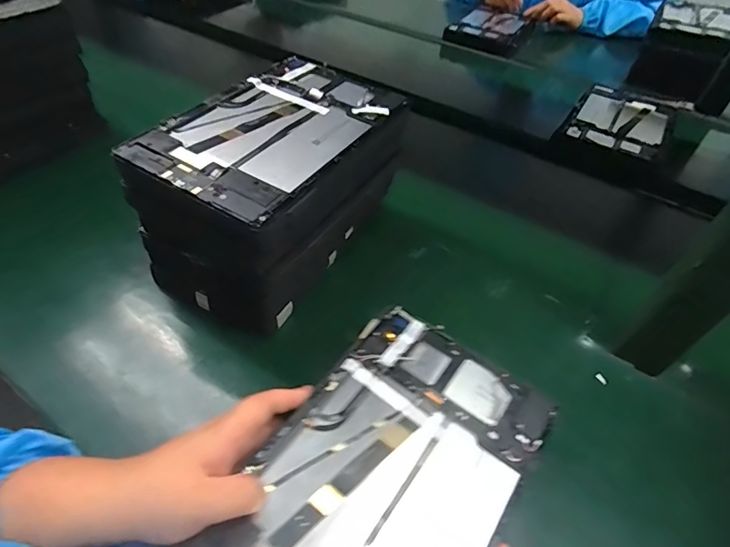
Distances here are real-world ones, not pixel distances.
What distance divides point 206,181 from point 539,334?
335 mm

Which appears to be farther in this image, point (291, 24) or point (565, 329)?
point (291, 24)

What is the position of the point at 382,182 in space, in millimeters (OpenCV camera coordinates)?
(18, -99, 482)

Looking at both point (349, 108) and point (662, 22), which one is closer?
point (349, 108)

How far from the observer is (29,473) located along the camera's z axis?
0.839ft

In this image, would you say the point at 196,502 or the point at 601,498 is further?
the point at 601,498

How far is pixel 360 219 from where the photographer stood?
1.568ft

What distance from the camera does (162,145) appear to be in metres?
0.341

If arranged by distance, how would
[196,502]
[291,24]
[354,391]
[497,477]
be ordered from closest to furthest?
[196,502] → [497,477] → [354,391] → [291,24]

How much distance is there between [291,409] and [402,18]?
1496 mm

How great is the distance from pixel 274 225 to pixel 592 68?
46.70 inches

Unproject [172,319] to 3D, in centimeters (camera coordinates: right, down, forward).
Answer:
(-18.6, 4.4, 41.7)

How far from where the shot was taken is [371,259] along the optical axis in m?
0.480

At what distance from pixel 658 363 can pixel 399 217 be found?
28.8cm

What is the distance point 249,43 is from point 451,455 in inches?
44.47

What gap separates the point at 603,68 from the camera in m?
1.162

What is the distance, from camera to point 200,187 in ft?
1.027

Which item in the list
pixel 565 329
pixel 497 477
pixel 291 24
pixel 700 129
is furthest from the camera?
pixel 291 24

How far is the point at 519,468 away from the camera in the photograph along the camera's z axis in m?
0.301

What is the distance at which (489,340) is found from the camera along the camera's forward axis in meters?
0.430

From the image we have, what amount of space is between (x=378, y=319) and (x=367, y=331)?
0.61 inches

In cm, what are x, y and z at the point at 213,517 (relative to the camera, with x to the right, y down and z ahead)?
(-8.5, 13.7, 24.4)

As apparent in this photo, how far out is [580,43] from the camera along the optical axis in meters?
1.151
